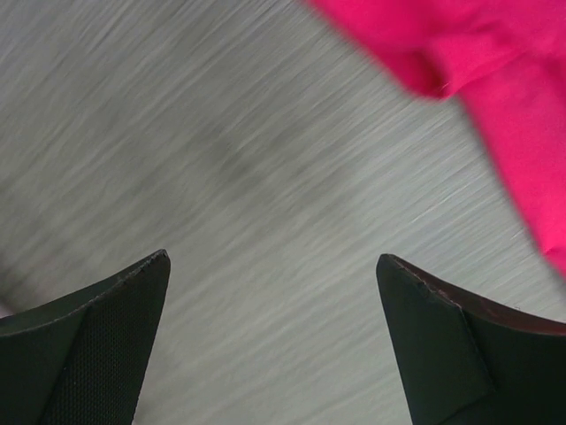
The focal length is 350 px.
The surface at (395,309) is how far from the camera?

126 millimeters

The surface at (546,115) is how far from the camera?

202 millimeters

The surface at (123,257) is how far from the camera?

249 millimeters

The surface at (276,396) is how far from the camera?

288 millimeters

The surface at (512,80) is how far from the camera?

197 millimeters

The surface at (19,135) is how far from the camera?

222 millimeters

